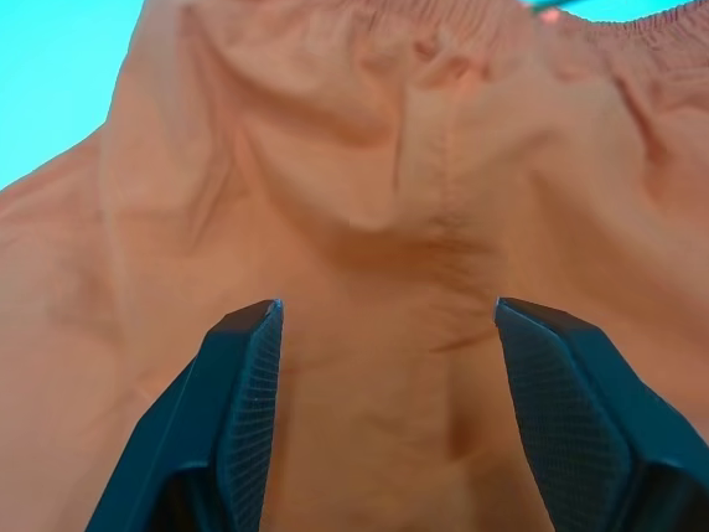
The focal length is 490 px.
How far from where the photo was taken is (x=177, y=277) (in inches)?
5.20

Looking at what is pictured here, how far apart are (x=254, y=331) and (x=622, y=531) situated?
0.059 metres

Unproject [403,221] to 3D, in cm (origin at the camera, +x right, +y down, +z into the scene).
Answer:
(1.3, -1.2, 13.0)

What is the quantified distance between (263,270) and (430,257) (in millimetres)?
45

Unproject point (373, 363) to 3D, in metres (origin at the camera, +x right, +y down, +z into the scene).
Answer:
(0.005, 0.024, 0.122)

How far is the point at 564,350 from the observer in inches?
2.92

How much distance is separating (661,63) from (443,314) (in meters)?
0.117

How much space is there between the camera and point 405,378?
12.0cm

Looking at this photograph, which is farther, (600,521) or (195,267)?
(195,267)

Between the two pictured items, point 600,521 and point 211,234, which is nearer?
point 600,521

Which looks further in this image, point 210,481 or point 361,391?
point 361,391

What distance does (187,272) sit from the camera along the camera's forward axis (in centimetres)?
13.3

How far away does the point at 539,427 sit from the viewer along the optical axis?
82 mm

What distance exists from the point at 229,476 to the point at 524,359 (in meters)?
0.055

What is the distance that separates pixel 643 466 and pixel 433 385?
2.49 inches

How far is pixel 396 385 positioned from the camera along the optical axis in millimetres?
119

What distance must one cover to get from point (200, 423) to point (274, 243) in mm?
78

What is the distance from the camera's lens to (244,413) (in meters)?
0.071

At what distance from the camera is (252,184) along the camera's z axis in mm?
145

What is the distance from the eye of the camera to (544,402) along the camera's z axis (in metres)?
0.081

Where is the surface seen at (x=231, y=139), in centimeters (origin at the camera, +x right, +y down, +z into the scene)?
(-3.8, -3.9, 15.1)
